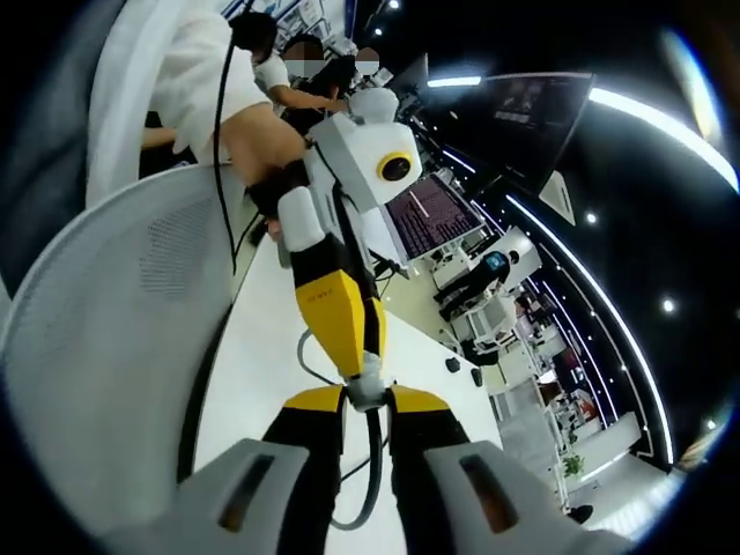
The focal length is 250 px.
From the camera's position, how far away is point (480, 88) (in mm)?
669

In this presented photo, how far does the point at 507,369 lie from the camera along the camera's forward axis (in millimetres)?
4726

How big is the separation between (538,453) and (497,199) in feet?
18.84

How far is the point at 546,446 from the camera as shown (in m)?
0.87

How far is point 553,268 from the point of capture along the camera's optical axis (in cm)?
476.1

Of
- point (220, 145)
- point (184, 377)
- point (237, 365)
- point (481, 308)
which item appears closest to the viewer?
point (220, 145)

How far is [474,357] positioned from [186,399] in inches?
132.43

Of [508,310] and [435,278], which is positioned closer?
[508,310]

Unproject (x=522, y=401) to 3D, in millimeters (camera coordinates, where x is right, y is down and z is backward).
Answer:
(1596, 1272, -1967)

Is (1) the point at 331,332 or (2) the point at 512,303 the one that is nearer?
(1) the point at 331,332

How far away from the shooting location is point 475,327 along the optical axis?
9.587ft

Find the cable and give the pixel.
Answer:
(372, 467)

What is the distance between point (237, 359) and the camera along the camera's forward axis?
12.49 inches

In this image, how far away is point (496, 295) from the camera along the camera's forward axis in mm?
2901

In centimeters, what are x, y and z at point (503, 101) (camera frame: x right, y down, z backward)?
(42.2, -56.6, -52.9)

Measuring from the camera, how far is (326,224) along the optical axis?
0.12m

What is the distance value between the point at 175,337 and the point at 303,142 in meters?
0.24

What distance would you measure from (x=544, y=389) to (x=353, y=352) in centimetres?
315.3
